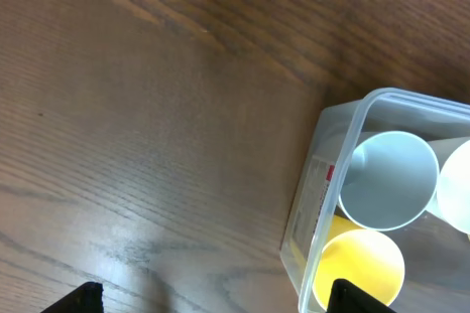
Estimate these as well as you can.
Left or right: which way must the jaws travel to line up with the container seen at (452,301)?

right

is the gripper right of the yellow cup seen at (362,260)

nope

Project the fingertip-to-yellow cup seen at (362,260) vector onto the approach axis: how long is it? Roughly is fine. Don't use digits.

fifteen centimetres

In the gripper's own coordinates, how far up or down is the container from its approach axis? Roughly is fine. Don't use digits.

down: twenty-two centimetres

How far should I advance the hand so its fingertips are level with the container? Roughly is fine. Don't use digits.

twenty centimetres

